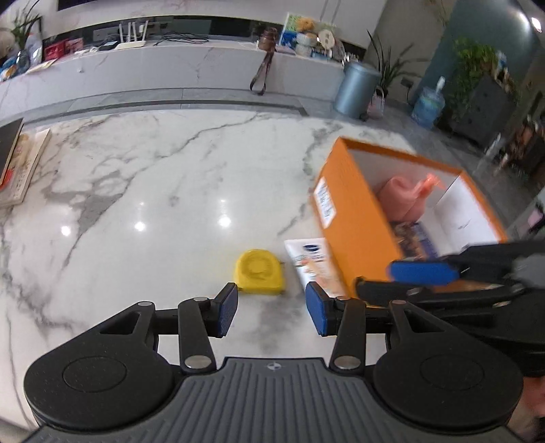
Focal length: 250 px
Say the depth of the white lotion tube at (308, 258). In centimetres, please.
around 30.7 centimetres
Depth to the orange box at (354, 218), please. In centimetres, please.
around 26.5 centimetres
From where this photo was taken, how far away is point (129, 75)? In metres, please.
around 1.205 metres
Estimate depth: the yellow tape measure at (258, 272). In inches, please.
around 10.5 inches
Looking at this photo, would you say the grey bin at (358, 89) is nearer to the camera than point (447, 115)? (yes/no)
yes
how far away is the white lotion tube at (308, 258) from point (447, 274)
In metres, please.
around 0.181 metres
